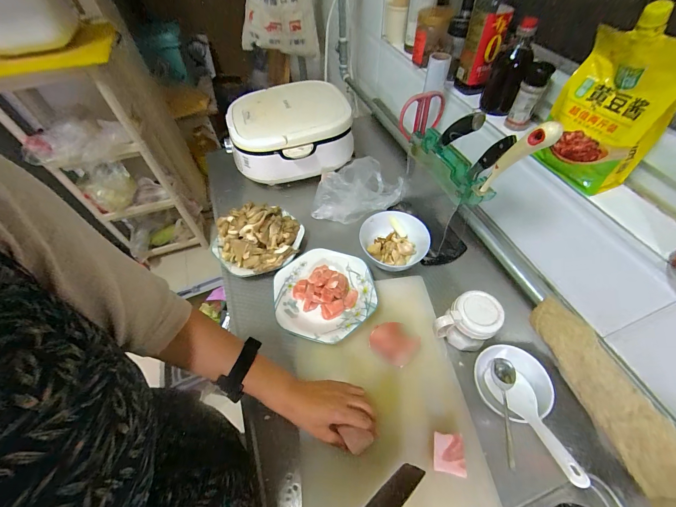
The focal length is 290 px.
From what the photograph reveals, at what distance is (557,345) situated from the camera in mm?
440

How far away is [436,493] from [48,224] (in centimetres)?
53.3

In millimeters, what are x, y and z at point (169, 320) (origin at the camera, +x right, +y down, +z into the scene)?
(-196, 78, 340)

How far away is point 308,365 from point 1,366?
42.7 cm

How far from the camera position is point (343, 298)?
0.581 meters

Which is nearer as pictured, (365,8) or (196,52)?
(365,8)

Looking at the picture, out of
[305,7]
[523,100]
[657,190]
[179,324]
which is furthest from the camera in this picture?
[305,7]

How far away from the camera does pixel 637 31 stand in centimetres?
32.8

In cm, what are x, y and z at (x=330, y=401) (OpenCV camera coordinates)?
(-1.0, 21.3, 41.9)

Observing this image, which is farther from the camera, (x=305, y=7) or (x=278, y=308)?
(x=305, y=7)

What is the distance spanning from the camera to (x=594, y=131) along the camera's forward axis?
16.01 inches

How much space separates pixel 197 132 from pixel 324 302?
157.2 centimetres

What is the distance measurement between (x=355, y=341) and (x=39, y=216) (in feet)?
1.513

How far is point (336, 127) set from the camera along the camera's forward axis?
71.7 cm

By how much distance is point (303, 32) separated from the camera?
1.104 metres

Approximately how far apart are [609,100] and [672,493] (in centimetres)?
49.0

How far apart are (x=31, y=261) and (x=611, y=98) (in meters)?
0.635

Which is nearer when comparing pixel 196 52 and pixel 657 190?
pixel 657 190

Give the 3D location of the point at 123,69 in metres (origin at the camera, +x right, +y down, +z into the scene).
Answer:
(-0.934, -0.803, 1.267)

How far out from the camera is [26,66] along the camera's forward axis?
874 mm

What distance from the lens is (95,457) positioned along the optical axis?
7.22 inches

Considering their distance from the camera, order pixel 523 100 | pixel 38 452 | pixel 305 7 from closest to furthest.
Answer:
pixel 38 452, pixel 523 100, pixel 305 7

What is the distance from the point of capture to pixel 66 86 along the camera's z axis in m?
0.994
